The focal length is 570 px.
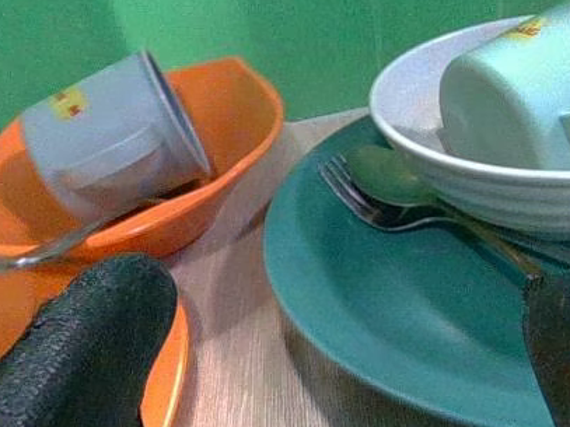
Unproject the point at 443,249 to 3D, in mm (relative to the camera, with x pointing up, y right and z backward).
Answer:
(-17, 71, -254)

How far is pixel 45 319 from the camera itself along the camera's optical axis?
0.239 ft

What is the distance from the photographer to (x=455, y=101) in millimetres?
236

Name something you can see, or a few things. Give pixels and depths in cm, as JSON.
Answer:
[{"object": "teal plate", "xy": [406, 324], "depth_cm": 22.1}]

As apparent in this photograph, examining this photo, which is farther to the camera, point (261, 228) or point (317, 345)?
point (261, 228)

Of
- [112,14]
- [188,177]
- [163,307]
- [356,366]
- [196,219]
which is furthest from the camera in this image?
[112,14]

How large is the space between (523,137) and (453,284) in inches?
2.65

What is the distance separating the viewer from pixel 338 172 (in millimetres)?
290

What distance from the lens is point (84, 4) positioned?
0.362 metres

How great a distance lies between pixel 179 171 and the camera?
30.4cm

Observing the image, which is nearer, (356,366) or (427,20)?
(356,366)

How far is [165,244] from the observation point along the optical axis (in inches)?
10.99

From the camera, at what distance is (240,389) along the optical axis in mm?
224

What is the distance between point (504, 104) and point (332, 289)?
3.77 inches

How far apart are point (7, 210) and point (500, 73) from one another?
10.19 inches

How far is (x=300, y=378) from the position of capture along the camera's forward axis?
22.2 centimetres

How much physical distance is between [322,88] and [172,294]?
31.4 centimetres

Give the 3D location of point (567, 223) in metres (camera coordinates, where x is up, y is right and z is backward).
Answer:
(-0.004, 0.102, -0.202)
